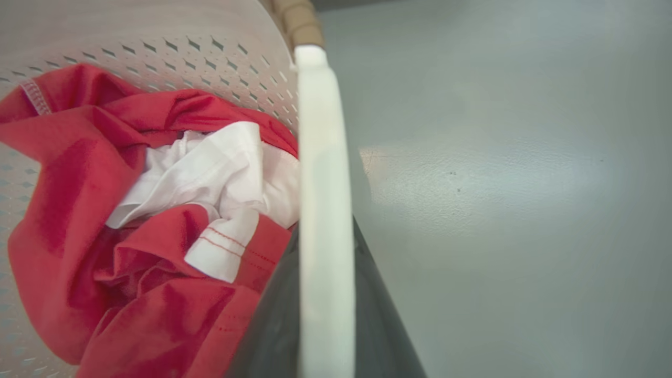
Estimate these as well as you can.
> Are the camera and the surface at (595,49) separated by more than 70 millimeters? Reply YES or NO.
YES
> how far is it the surface at (374,127) to the surface at (595,49)
Report lengths in mm.
164 millimeters
> camera to the surface at (585,176) distance pls
Report lengths in mm.
178 millimeters
> How much distance separates the camera from the surface at (431,86)? Report lengths in mm.
197 millimeters
> How far is the surface at (396,59) away from the surface at (556,306)? Report lengths in mm.
219 millimeters
> is the surface at (556,306) further away than 400 millimeters from cam
Reply YES or NO.
NO
> Measure the straight-line distance from the surface at (431,86) to the surface at (601,168). Report lengths in mm.
133 millimeters
> Estimate the distance from the camera to the surface at (374,127). Report lengths in mm.
205 millimeters
